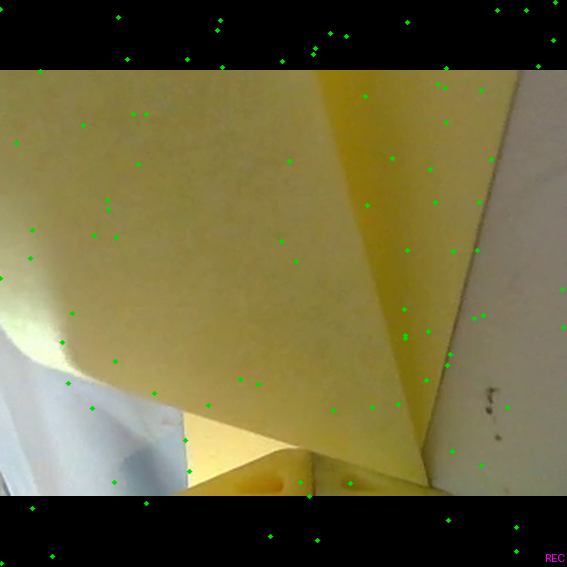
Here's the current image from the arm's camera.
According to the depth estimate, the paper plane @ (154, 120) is 6.6 centimeters from the camera.
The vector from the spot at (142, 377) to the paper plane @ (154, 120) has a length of 3.4 centimeters.
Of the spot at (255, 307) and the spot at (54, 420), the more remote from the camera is the spot at (54, 420).
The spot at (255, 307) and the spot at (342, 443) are 2.0 centimeters apart.
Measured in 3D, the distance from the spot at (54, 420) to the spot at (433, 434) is 24.9 centimeters.
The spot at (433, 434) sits 7.4 centimeters from the camera.
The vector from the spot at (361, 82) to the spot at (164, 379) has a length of 4.4 centimeters.
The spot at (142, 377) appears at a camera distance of 8.5 centimeters.
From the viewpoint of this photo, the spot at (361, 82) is 6.2 centimeters away.
